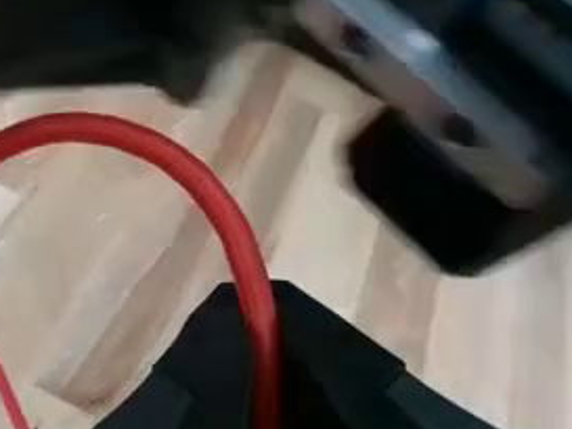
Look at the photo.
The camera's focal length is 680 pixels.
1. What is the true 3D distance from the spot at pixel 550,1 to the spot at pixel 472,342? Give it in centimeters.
32.2 cm
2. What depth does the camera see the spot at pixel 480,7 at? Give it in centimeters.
10.7 cm
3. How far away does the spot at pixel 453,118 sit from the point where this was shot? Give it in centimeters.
10.9 cm
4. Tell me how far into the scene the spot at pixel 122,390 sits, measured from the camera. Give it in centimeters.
28.8 cm
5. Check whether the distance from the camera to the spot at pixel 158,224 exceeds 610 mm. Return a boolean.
false
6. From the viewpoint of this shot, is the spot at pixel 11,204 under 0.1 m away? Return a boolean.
false
